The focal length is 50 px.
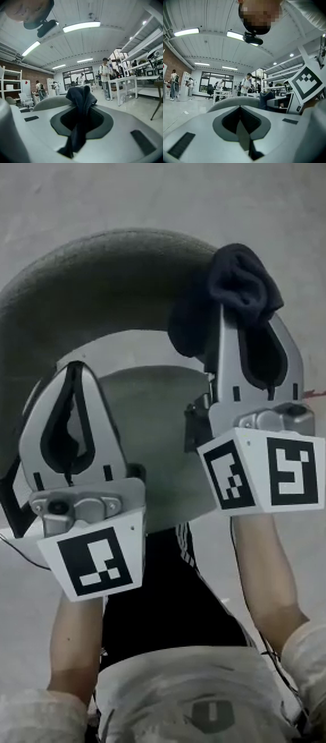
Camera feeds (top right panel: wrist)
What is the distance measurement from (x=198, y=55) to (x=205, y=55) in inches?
24.36

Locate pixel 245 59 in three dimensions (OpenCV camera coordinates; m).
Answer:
(0.053, -1.510, 3.053)

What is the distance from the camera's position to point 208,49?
1932 mm

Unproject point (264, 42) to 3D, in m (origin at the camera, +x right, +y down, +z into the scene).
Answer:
(0.930, -1.742, 1.735)

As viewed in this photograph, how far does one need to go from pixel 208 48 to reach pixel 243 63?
8.400 feet

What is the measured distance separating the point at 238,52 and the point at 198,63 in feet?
9.780

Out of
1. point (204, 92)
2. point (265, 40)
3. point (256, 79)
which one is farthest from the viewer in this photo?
point (256, 79)

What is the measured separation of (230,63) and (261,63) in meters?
2.308

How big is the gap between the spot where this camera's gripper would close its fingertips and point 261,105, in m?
0.127

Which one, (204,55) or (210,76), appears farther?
(210,76)

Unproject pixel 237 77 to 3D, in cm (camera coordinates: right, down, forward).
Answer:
(-83.2, -44.8, 528.6)

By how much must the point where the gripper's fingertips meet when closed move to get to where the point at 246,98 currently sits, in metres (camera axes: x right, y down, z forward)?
(0.015, 0.022, 0.102)

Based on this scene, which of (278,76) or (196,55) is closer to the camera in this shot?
(278,76)

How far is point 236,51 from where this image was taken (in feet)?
7.816

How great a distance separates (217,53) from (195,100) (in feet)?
10.779

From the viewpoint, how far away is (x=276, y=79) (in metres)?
2.150

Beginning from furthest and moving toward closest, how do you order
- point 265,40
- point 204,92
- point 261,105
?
point 204,92, point 265,40, point 261,105

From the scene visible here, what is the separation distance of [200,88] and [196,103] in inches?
103.57

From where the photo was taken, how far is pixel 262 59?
301.5cm

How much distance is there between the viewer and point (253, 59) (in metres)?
3.126

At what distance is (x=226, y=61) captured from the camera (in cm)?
319.5

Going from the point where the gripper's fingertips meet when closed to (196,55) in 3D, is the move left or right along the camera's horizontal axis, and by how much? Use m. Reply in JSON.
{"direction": "left", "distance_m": 3.203}

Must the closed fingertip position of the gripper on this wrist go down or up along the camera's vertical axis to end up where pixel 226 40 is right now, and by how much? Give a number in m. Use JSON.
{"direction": "up", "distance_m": 1.885}

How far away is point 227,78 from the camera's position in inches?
187.46

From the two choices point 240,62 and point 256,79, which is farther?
point 256,79

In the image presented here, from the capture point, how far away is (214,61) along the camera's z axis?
110.81 inches

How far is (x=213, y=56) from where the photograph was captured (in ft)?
8.309
